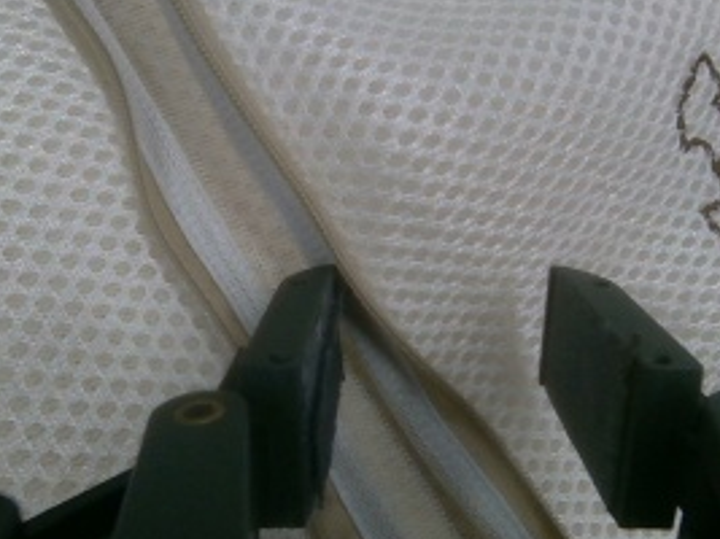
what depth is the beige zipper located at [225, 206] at 9.4 centimeters.
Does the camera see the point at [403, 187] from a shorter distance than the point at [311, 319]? No.
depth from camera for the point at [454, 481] 9.5 centimeters.
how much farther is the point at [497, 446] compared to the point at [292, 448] 2.9 centimeters.
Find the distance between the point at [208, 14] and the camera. 9.5 centimeters.
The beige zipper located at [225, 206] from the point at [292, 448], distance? 4.3 centimeters.
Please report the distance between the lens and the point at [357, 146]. 9.6 centimeters.
